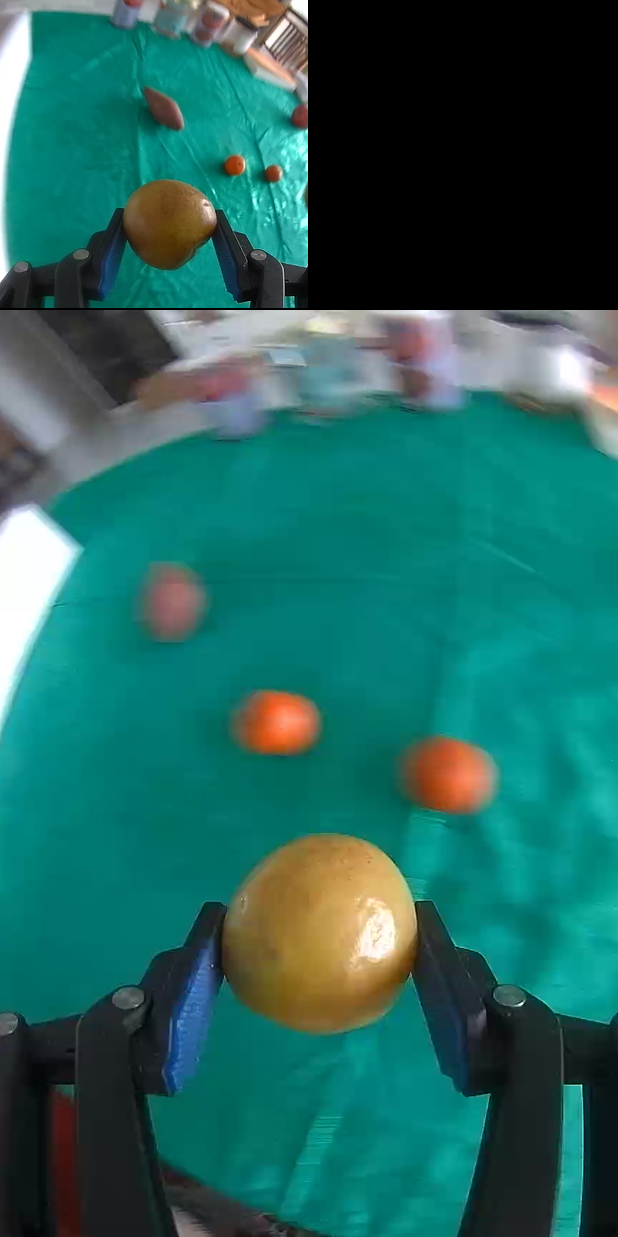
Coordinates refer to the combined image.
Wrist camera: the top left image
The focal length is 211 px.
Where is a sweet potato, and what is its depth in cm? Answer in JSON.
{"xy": [163, 108], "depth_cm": 29.6}
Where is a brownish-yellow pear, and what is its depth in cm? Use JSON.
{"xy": [169, 224], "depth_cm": 8.8}
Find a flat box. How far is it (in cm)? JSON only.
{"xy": [270, 71], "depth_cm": 55.0}
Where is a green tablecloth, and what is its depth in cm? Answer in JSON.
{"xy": [89, 139], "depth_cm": 26.3}
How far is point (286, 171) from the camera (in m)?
0.391
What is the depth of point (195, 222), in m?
0.091
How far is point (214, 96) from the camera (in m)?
0.408
